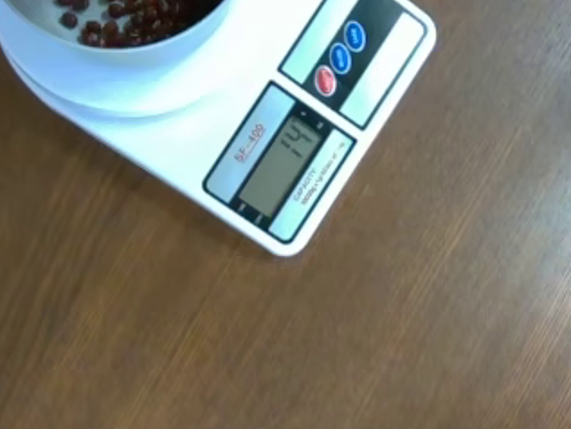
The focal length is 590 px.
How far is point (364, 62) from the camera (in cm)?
31.1
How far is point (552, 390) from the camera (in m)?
0.323
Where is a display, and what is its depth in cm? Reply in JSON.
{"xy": [298, 139], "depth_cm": 30.8}
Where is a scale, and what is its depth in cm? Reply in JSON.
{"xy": [245, 118], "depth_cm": 30.4}
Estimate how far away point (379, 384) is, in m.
0.321
